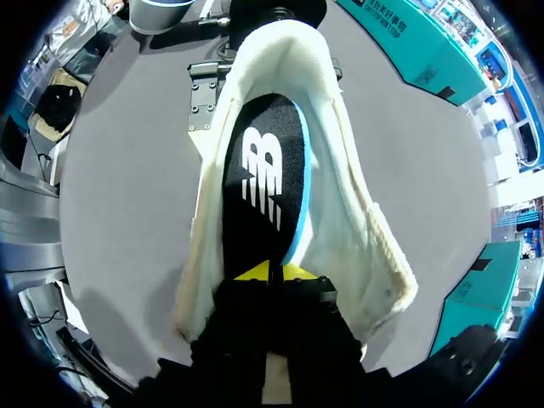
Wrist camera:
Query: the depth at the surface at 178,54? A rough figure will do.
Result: Approximately 18 cm.
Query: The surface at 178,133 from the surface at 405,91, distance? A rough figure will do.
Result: Approximately 35 cm.
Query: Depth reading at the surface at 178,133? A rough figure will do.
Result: Approximately 16 cm.
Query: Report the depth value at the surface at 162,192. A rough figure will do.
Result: Approximately 15 cm.
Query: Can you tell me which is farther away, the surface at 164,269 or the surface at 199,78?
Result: The surface at 164,269.
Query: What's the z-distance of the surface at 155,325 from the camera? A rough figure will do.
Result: Approximately 12 cm.
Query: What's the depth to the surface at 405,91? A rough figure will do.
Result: Approximately 21 cm.
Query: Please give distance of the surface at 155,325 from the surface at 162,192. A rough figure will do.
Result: Approximately 15 cm.
